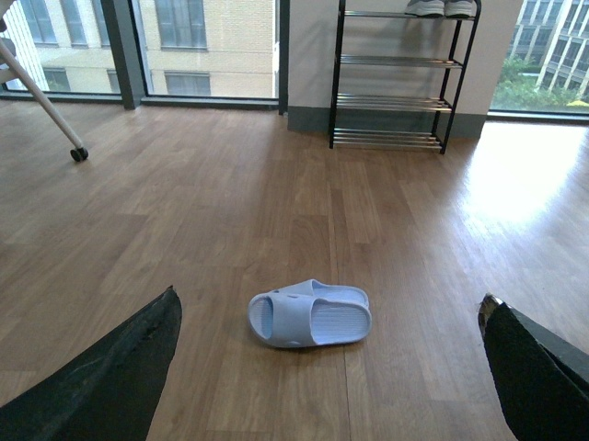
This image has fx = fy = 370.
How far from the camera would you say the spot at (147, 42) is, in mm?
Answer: approximately 1903 millimetres
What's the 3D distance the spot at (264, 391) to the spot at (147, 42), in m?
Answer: approximately 1.933 metres
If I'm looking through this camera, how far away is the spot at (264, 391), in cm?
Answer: approximately 59.4 centimetres
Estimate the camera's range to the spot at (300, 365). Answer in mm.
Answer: approximately 635 millimetres
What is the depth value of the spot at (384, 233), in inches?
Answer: approximately 39.0 inches
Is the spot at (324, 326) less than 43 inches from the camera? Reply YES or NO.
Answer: YES
